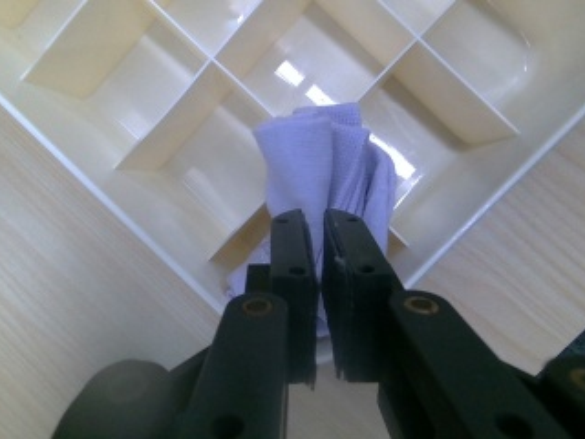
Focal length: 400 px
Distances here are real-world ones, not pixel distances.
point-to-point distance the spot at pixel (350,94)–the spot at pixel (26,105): 15 cm
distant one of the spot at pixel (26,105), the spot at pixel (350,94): the spot at pixel (350,94)
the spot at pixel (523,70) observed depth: 21 cm
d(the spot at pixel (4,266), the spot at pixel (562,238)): 32 cm
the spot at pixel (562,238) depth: 22 cm
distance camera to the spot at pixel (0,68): 16 cm
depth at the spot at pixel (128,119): 22 cm
